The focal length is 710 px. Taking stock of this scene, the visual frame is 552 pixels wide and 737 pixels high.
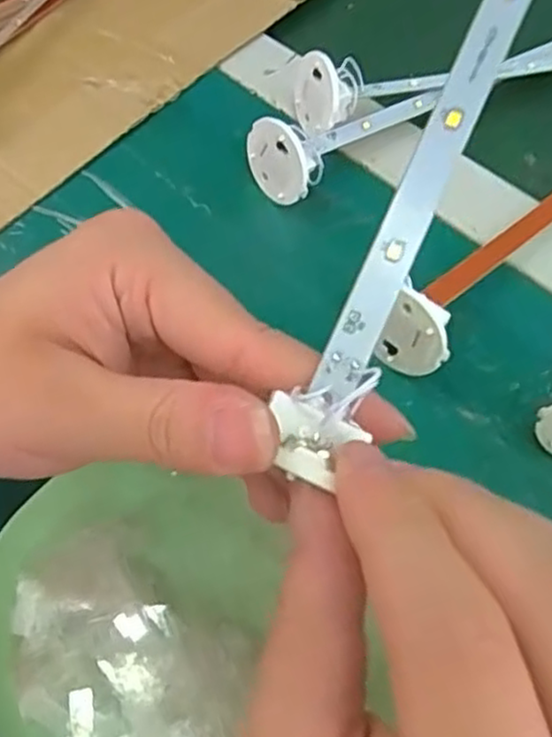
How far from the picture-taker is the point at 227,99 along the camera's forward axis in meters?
0.360

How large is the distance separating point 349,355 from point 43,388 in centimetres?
7.0

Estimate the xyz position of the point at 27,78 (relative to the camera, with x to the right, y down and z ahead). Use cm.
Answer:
(-13.6, -15.9, 35.5)

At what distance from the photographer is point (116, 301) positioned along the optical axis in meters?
0.165

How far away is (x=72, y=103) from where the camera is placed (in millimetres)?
349

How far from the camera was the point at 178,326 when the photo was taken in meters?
0.167

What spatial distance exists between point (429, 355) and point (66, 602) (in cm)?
15.6

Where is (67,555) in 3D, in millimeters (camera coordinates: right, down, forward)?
(-73, 63, 237)

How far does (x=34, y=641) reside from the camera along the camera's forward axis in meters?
0.223

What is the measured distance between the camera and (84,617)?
0.231 m

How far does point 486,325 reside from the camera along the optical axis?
311 millimetres

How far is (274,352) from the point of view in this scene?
0.169m

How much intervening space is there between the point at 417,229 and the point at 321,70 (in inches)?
7.46

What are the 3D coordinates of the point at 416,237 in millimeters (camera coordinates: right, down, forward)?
(30, -31, 170)

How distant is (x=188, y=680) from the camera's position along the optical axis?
9.23 inches
